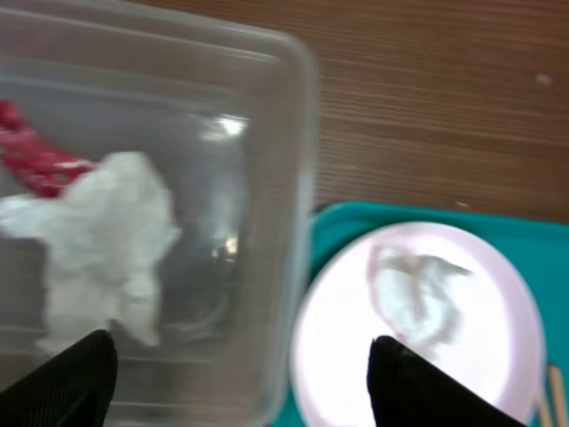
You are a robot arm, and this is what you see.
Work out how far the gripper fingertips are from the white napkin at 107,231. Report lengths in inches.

5.9

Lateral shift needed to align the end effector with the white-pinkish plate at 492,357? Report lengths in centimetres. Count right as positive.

+19.0

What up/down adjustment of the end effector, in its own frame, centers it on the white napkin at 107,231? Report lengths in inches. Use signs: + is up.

-1.4

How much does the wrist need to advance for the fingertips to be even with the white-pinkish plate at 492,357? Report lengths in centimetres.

14.3

